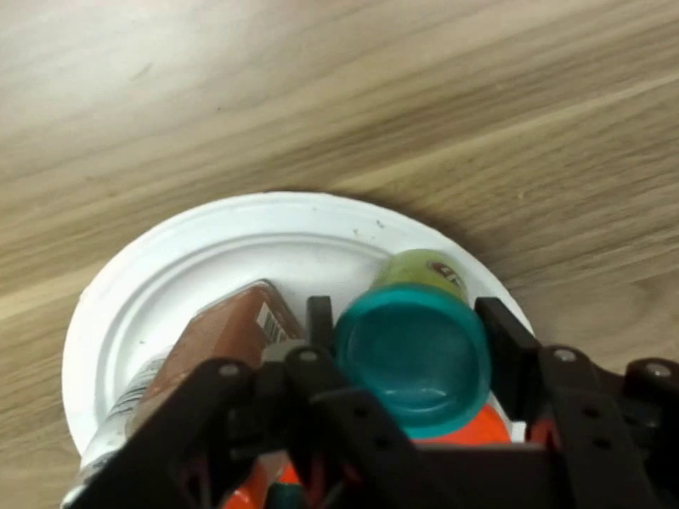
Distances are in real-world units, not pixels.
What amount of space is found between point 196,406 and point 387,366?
75 mm

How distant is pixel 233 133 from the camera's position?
20.9cm

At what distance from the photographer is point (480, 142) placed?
0.679 ft

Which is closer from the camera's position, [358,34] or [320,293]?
[358,34]

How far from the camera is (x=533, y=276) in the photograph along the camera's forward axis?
0.23 metres

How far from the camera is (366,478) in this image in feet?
0.26

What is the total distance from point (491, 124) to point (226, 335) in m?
0.13

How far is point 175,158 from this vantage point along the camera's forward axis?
0.699 feet

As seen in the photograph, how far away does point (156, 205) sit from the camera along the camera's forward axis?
22.0 centimetres

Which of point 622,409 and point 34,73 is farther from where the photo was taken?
point 34,73

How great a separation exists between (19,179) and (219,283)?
9.8 centimetres

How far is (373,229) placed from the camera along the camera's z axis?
0.20m

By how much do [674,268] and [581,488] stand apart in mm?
180

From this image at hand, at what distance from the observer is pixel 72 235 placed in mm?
227

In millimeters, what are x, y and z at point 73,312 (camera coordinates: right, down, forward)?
(-127, 28, 241)

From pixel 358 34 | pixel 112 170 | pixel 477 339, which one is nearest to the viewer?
pixel 477 339

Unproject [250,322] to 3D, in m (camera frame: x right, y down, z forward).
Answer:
(-0.033, 0.025, 0.191)

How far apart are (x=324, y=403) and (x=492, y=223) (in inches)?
5.61

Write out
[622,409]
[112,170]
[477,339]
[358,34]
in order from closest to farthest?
1. [622,409]
2. [477,339]
3. [358,34]
4. [112,170]

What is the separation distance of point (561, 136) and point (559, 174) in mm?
15

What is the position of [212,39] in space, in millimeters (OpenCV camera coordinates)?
(-49, -82, 196)

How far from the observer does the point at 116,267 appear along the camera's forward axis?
0.21 m

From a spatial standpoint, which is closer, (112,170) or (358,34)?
(358,34)
